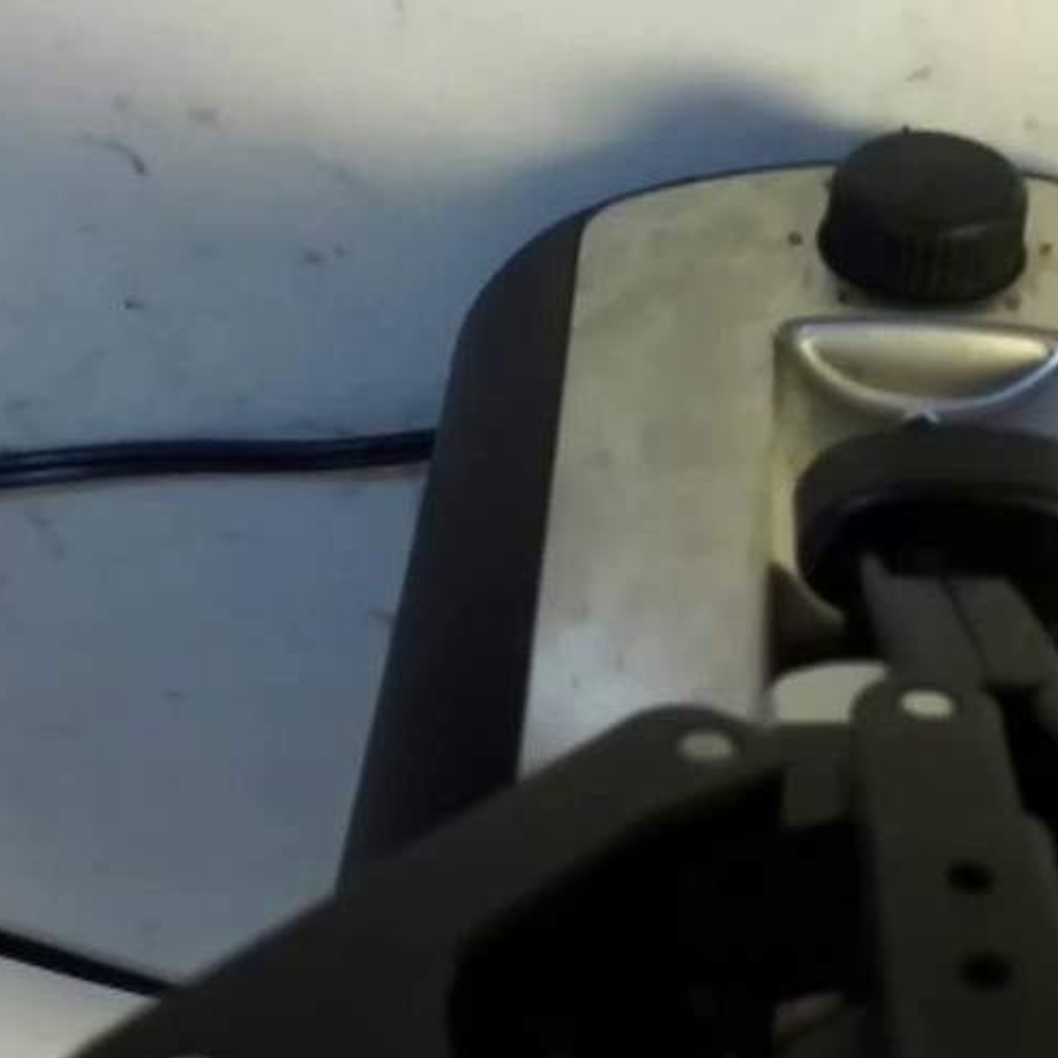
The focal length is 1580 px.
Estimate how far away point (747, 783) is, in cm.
11.8
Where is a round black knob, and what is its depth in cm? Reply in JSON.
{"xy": [925, 205], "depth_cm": 21.3}
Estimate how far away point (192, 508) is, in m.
0.328
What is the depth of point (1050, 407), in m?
0.208
